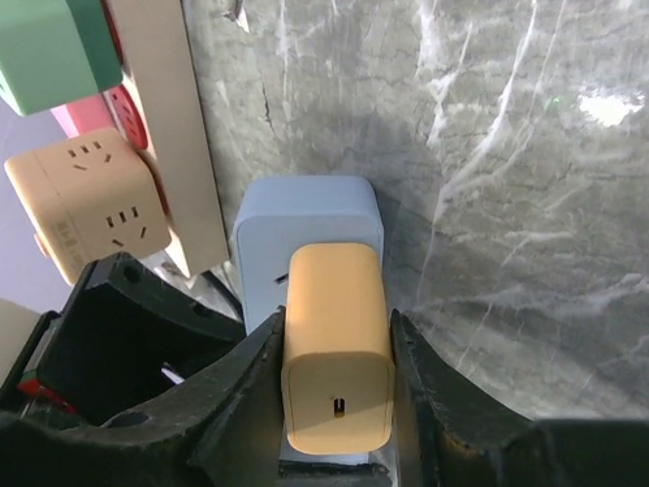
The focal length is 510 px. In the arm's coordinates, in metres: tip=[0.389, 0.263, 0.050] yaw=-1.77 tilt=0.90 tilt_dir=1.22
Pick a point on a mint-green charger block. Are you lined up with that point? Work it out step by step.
Mint-green charger block: pixel (40, 38)
Going straight down, the gripper lands at: (427, 271)
Offset right in the picture ≈ -0.149 m
Offset up in the picture ≈ 0.046 m
Picture right, in the arm's axes = (cos(yaw), sin(yaw)) = (cos(-1.77), sin(-1.77)) = (-0.198, -0.980)
Picture up, in the arm's axes = (-sin(yaw), cos(yaw)) = (0.980, -0.198)
Move = offset right × picture right + offset up × picture up = -0.149 × (-0.198, -0.980) + 0.046 × (0.980, -0.198) = (0.075, 0.137) m
Goal = tip + move = (0.389, 0.263) + (0.075, 0.137) = (0.464, 0.400) m
Distance to move = √(0.075² + 0.137²) = 0.156 m
Lined up (within 0.02 m)? 0.156 ≥ 0.02, so no
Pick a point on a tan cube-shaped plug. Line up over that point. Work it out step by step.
Tan cube-shaped plug: pixel (86, 192)
Going straight down, the gripper lands at: (427, 271)
Offset right in the picture ≈ -0.155 m
Offset up in the picture ≈ -0.024 m (measured parallel to the ground, though from here the point appears above the landing spot)
Picture right, in the arm's axes = (cos(yaw), sin(yaw)) = (cos(-1.77), sin(-1.77)) = (-0.198, -0.980)
Picture up, in the arm's axes = (-sin(yaw), cos(yaw)) = (0.980, -0.198)
Move = offset right × picture right + offset up × picture up = -0.155 × (-0.198, -0.980) + (-0.024) × (0.980, -0.198) = (0.007, 0.157) m
Goal = tip + move = (0.389, 0.263) + (0.007, 0.157) = (0.396, 0.420) m
Distance to move = √(0.007² + 0.157²) = 0.157 m
Lined up already (within 0.02 m)? 0.157 ≥ 0.02, so no
